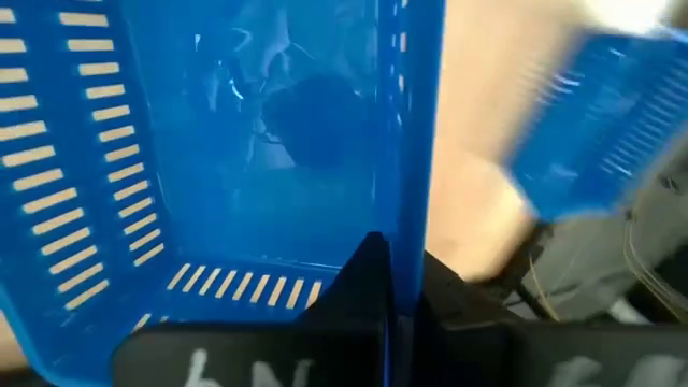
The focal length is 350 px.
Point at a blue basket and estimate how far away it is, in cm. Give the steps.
Location: (610, 117)
Endpoints: (551, 85), (656, 156)
Size in pixels = sqrt((656 - 551)**2 + (156 - 85)**2) = 127 px
True size ~ 10.7 cm
Distance = focal length * true size / size in pixels = 350 * 10.7 / 127 = 29.5 cm
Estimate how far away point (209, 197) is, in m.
0.188
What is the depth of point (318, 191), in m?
0.179
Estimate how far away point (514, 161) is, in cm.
32.5
